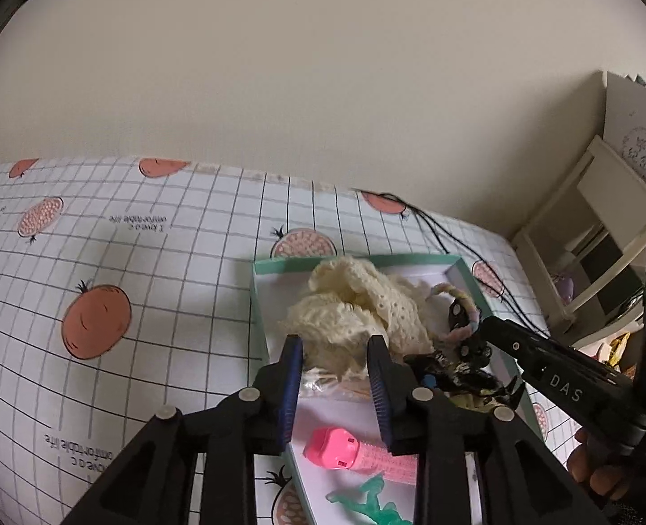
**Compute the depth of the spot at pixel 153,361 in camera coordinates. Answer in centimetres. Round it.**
16 centimetres.

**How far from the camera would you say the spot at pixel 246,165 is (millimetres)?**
365 millimetres.

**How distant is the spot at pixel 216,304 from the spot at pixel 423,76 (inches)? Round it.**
14 inches.

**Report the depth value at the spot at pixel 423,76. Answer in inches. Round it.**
11 inches.

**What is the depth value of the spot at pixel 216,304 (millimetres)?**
203 millimetres.

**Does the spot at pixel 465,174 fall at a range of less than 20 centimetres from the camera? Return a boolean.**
False

